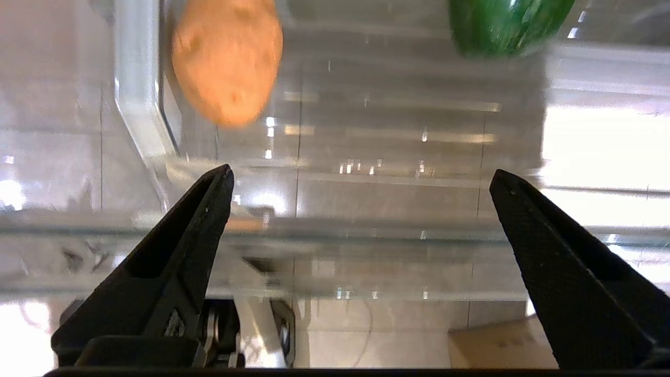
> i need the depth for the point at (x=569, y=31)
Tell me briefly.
Estimated at 326 mm.
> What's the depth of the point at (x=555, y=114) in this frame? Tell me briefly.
The depth is 336 mm.
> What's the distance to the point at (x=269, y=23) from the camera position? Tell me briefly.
Estimated at 208 mm.
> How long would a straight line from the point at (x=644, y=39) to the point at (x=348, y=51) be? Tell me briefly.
About 291 mm, straight-line.
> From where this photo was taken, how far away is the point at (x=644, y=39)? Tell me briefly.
It's roughly 331 mm from the lens.
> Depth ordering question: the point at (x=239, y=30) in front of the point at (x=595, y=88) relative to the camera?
Yes.
